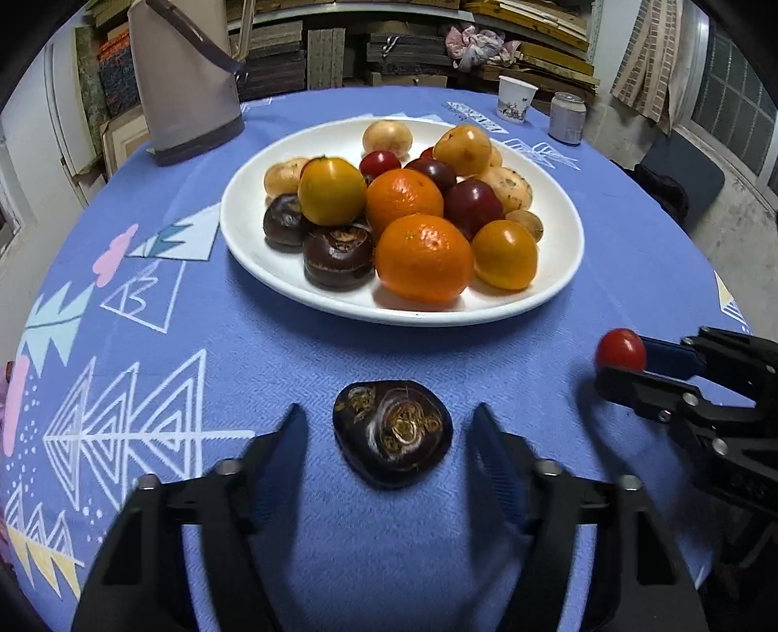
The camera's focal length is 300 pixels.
(1) Which of the dark brown fruit @ x=393, y=426 or the paper cup would a wiper moving downward from the image's top border reach sooner?
Solution: the paper cup
(2) In a horizontally flipped, selfie-style version of this photo, is the paper cup on the right or left?
Solution: left
(3) If this picture were rotated 180 degrees, would the dark brown fruit @ x=393, y=426 end up to the right or left of the paper cup?
Solution: right
(4) Suppose the dark brown fruit @ x=393, y=426 and the red fruit @ x=622, y=349 switched positions. On which side of the dark brown fruit @ x=393, y=426 would the red fruit @ x=622, y=349 then be, right or left?
Solution: left
(5) If each half of the frame held a separate inventory, which half's inventory, right or left, would contain the red fruit @ x=622, y=349?
Solution: right
(6) Comparing closeness to the camera, which of these claims is accurate: the red fruit @ x=622, y=349 is nearer or the paper cup is nearer?
Solution: the red fruit is nearer
